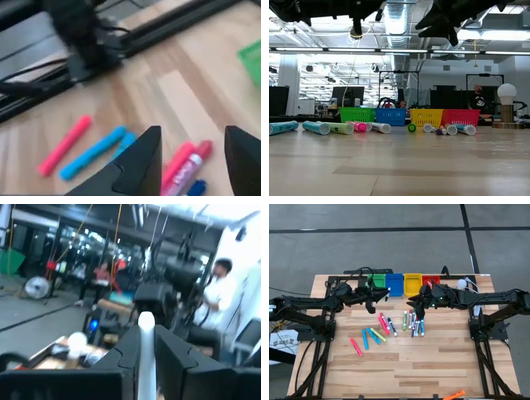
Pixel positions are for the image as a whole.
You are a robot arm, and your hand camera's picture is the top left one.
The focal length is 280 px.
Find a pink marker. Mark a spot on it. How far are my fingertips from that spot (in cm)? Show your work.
Where the fingertips would meet: at (194, 134), depth ≈ 10.9 cm
Pink marker: at (65, 144), depth ≈ 46.8 cm
Forward = object depth - fingertip depth = 46.8 - 10.9 = 35.9 cm
Right of the fingertips ≈ -18.1 cm
Down from the fingertips ≈ 7.8 cm
Distance = √(forward² + right² + down²) = √(35.9² + (-18.1)² + 7.8²) = 41.0 cm
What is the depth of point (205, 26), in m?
0.60
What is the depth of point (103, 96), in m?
0.55
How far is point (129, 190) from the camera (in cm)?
6.0
